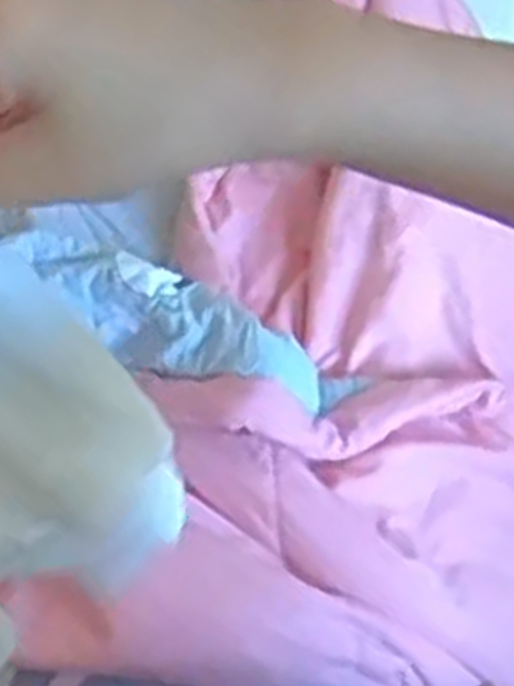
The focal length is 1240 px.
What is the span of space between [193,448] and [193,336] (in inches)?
3.35

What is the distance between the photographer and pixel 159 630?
882 mm

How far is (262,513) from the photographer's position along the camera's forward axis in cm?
96.2

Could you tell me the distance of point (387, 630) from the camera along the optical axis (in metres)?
0.95

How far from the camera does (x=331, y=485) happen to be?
3.215ft

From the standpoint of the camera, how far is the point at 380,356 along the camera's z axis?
3.408 ft

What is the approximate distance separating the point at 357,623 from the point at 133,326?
0.27m

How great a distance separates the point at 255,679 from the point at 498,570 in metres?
0.21

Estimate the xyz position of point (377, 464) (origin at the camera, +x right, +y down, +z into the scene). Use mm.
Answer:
(90, 91, 988)

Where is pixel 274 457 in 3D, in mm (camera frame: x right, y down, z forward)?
(12, 85, 971)

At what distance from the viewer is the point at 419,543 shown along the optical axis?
0.98m

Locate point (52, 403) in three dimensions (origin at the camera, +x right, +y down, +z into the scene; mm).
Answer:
(-67, 20, 406)

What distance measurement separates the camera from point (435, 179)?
0.34 metres

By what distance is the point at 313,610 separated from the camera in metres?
0.92

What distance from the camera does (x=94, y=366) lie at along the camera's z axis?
1.353ft
